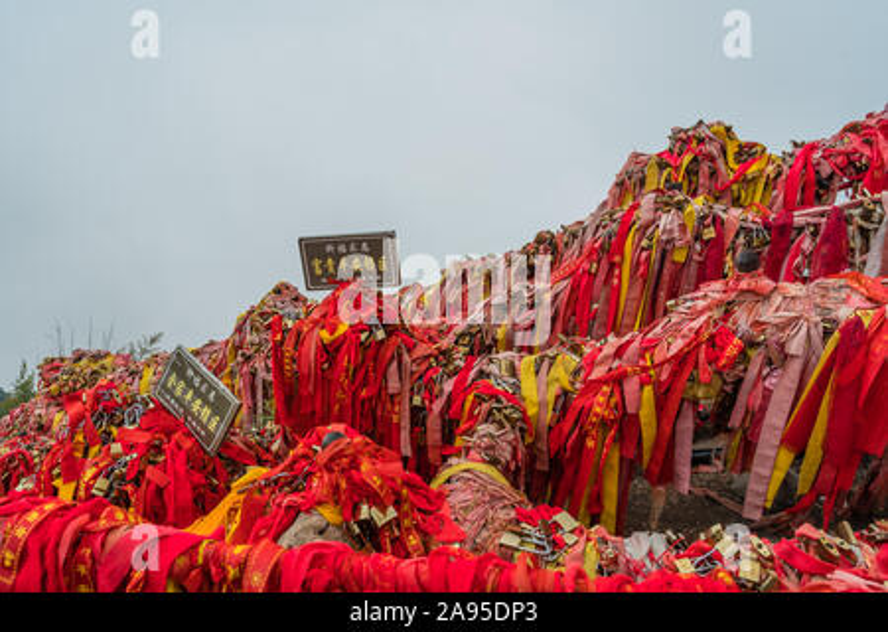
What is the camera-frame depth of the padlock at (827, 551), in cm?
165.6
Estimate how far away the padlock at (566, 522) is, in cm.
196.0
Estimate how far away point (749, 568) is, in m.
1.561
